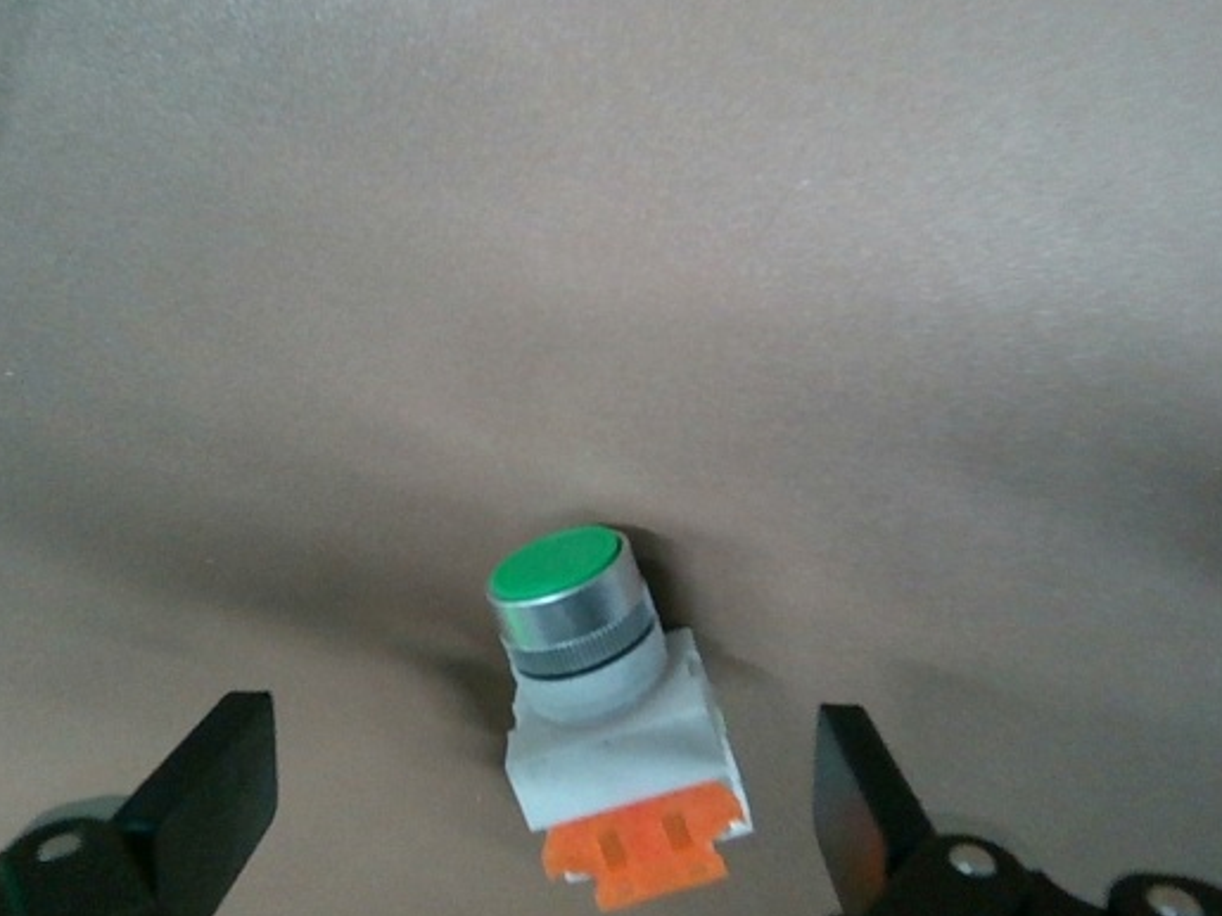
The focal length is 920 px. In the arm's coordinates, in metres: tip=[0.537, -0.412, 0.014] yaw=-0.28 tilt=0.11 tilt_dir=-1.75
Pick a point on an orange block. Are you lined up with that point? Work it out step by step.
Orange block: pixel (641, 850)
Going straight down, the gripper lands at: (547, 756)
Gap right in the picture: about 0.016 m
Gap up in the picture: about -0.010 m
Picture right, in the arm's axes = (cos(yaw), sin(yaw)) = (cos(-0.28), sin(-0.28)) = (0.961, -0.276)
Picture up, in the arm's axes = (-sin(yaw), cos(yaw)) = (0.276, 0.961)
Move = gap right * picture right + gap up * picture up = 0.016 * (0.961, -0.276) + (-0.010) * (0.276, 0.961) = (0.013, -0.014) m
New position = tip + move = (0.537, -0.412) + (0.013, -0.014) = (0.550, -0.426) m
Length of the move = sqrt(0.013^2 + (-0.014)^2) = 0.019 m
Lined up (within 0.02 m)? 0.019 < 0.02, so yes
